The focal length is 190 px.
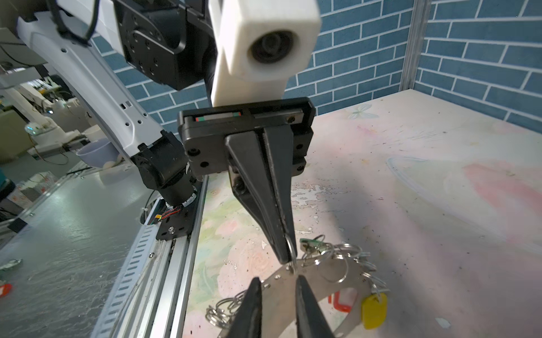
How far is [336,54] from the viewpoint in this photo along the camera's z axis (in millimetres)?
624

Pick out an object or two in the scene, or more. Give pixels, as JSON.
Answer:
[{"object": "keyring", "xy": [319, 278]}]

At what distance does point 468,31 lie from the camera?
492mm

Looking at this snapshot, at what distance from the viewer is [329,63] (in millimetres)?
635

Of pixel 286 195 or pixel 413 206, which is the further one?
pixel 413 206

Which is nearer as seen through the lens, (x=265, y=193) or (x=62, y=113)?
(x=265, y=193)

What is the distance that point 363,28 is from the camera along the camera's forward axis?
595 millimetres

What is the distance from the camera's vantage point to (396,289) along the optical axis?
0.783 ft

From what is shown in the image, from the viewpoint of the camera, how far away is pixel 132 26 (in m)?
0.152

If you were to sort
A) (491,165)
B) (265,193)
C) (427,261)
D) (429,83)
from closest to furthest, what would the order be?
1. (265,193)
2. (427,261)
3. (491,165)
4. (429,83)

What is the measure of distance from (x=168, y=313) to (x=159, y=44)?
316 millimetres

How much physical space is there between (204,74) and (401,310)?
0.320 m

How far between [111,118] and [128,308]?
273 millimetres

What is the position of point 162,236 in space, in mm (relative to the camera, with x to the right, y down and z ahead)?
(-223, 110, 377)

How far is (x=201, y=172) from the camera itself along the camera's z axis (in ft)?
0.413

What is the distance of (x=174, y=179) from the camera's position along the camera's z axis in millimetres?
395

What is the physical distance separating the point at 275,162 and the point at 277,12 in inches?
2.66

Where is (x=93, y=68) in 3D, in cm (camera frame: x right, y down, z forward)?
(-26.1, -14.5, 27.3)
